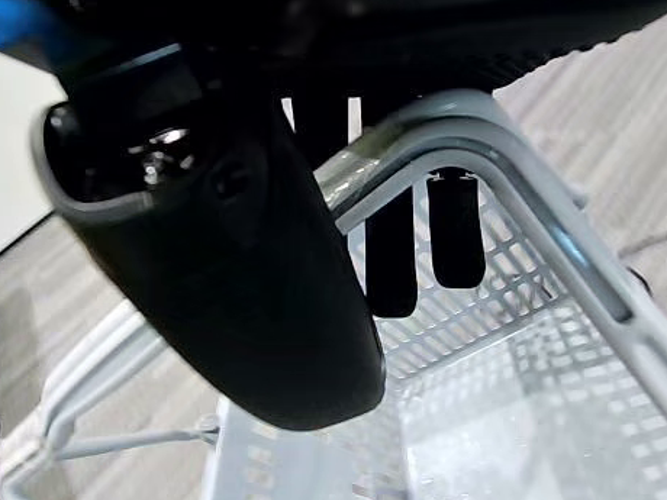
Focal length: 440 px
Prompt: The point at <434, 492> or the point at <370, 329>, which one's closer?
Response: The point at <370, 329>

Prompt: Estimate the distance between the camera and the point at <419, 176>.
Response: 0.081 m

Prompt: If I'm looking through this camera, how far away is the point at <295, 55>?
Response: 0.061 m

Prompt: Tell me the distance from the viewpoint to the point at <239, 325>.
Response: 0.068 m

